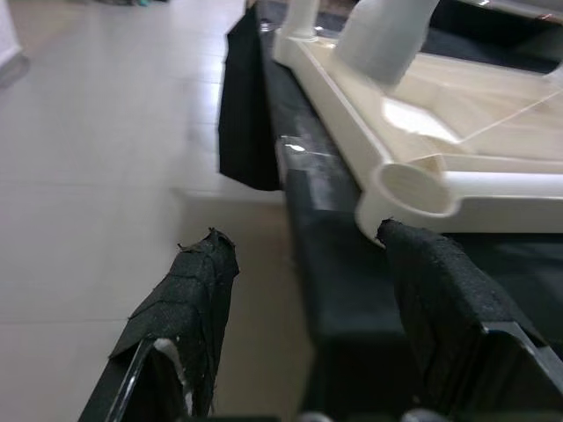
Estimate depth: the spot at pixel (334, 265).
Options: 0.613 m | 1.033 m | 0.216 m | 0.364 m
0.216 m
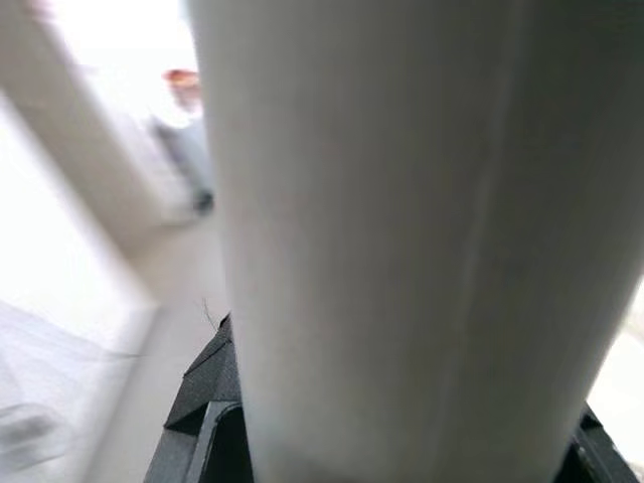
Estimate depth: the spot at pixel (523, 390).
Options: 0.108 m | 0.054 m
0.054 m
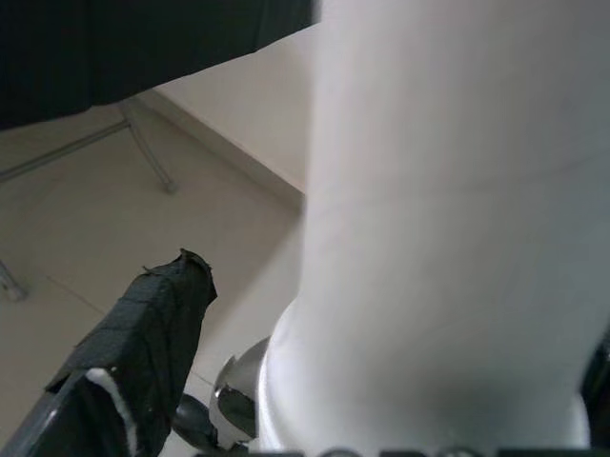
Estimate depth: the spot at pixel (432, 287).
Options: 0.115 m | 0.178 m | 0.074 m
0.074 m
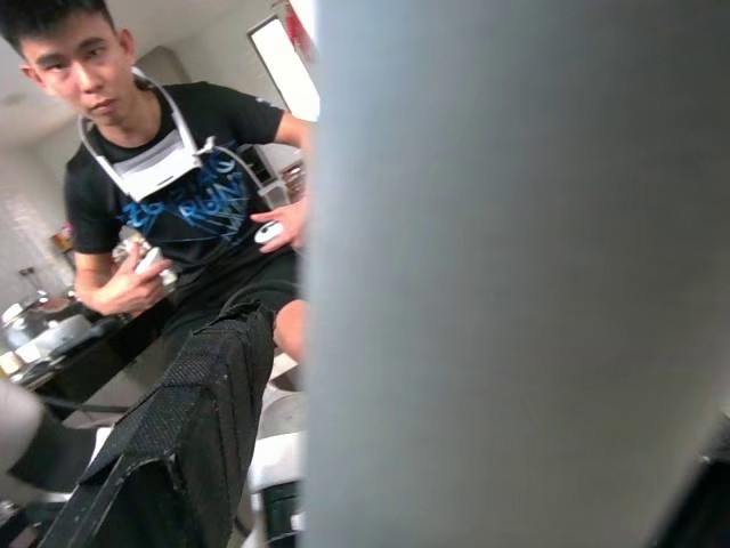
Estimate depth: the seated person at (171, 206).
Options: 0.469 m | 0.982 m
0.982 m
